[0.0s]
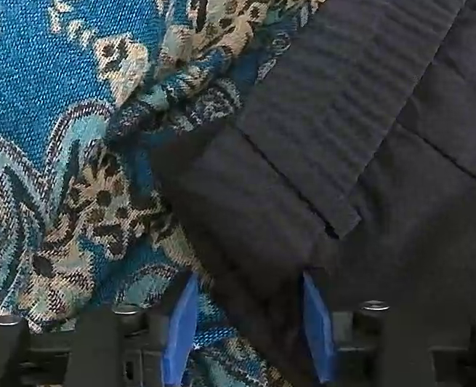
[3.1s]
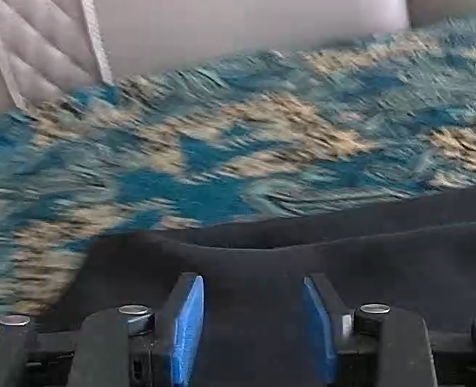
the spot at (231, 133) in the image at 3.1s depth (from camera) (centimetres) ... 33.0
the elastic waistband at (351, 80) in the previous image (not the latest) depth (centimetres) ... 18.7
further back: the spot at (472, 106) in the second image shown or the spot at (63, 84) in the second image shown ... spot at (63, 84) in the second image shown
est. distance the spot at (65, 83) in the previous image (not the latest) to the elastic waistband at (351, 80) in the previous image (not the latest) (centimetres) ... 9.9
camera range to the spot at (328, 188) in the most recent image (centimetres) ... 26.4
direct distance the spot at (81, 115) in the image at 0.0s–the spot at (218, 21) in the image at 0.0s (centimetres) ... 8.8
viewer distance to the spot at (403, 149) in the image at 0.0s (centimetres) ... 17.9
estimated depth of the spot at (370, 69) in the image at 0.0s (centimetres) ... 18.9
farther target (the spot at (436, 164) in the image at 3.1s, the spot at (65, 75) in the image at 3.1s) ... spot at (65, 75) in the image at 3.1s
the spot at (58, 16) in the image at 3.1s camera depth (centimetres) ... 40.5
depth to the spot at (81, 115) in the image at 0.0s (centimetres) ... 17.0
